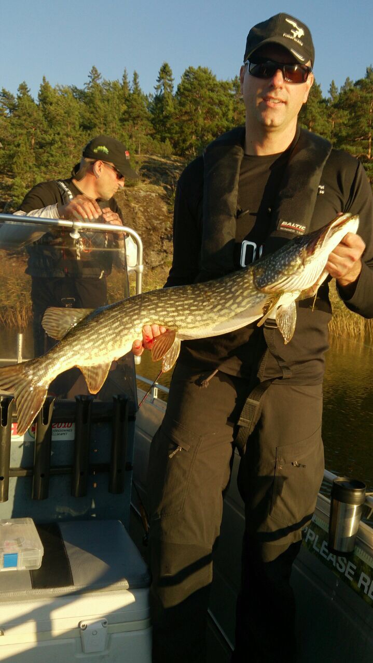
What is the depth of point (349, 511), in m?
2.254
